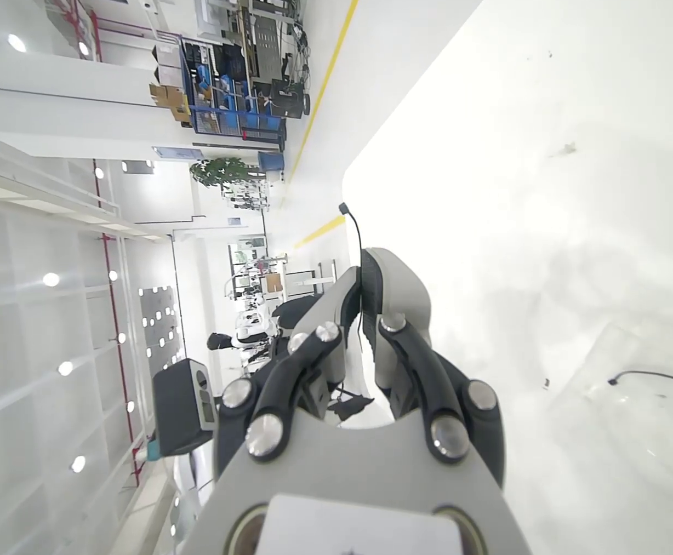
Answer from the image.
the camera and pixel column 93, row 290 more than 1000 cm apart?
no

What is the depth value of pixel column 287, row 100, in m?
3.167 m.

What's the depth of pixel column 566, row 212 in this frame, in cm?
It's roughly 17.6 cm from the lens.

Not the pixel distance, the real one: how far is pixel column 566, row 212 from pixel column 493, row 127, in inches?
Straight line: 4.5 in.

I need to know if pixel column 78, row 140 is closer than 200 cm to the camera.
no

